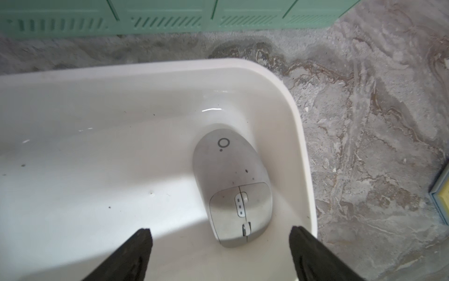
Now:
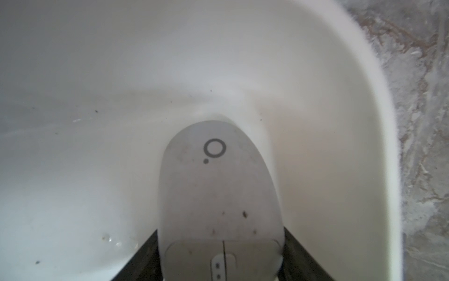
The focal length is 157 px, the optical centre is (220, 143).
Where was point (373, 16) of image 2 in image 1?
[311, 63]
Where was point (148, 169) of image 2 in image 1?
[179, 150]
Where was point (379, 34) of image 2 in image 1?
[316, 73]
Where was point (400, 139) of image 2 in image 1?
[339, 137]
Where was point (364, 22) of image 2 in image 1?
[306, 66]
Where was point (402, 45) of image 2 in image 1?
[331, 79]
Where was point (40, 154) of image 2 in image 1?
[120, 138]
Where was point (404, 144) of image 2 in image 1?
[342, 140]
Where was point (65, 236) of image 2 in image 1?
[127, 191]
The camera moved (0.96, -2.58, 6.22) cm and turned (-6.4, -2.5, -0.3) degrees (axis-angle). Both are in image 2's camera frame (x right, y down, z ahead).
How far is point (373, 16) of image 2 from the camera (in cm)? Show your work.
Match in image 1: (311, 63)
Lens distortion: small, but non-square pixels can throw off triangulation
Depth ≈ 11.4 cm
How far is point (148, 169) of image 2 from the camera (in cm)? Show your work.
Match in image 1: (179, 150)
Lens distortion: small
With the camera's turn undone = (179, 150) rotated by (6.4, 2.5, 0.3) degrees = (186, 132)
Parallax in x = 186 - 148 = 38 px
Pixels from centre = 186 - 220 = -34 px
Depth = (focal length · move right - pixels from centre · move ahead) / parallax = (157 · 0.96 - (-34) · 6.22) / 38 = (150.72 - (-211.48)) / 38 = 362.2 / 38 = 9.5 cm
